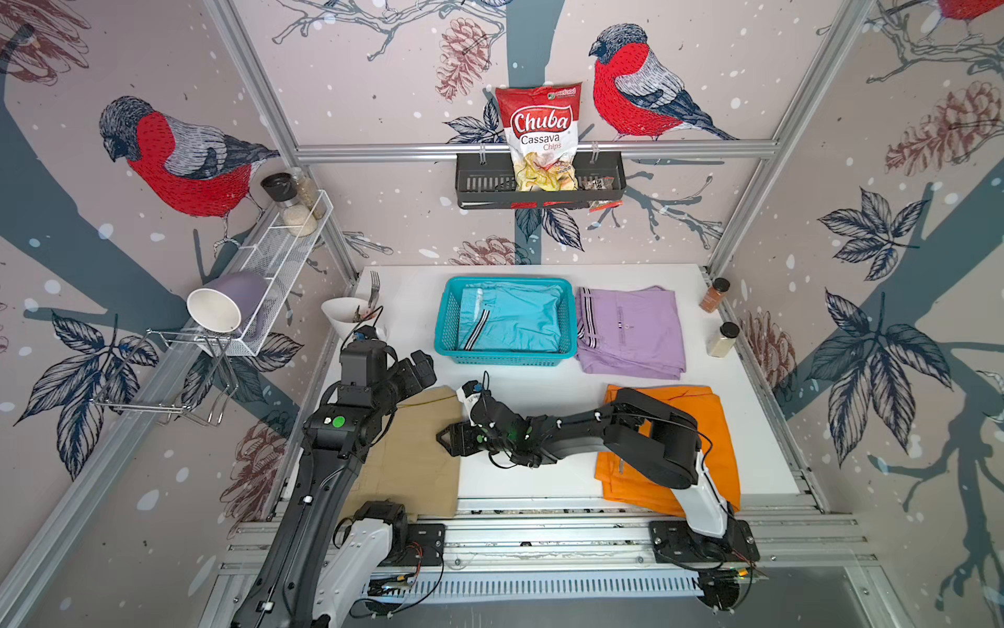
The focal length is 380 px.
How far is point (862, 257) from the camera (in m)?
0.743
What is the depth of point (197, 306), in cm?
62.4
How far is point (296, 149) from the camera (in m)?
0.935
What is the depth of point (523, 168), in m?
0.892
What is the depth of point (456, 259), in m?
1.262
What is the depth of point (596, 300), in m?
1.126
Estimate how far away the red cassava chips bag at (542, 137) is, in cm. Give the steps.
Opposite edges: (506, 138), (577, 136)
Physical size ≈ 15.9 cm
Size in the image = √((577 - 506)² + (138 - 136)²) = 71 px
Depth = focal length · physical size / size in the image = 380 · 15.9 / 71 = 85.1 cm
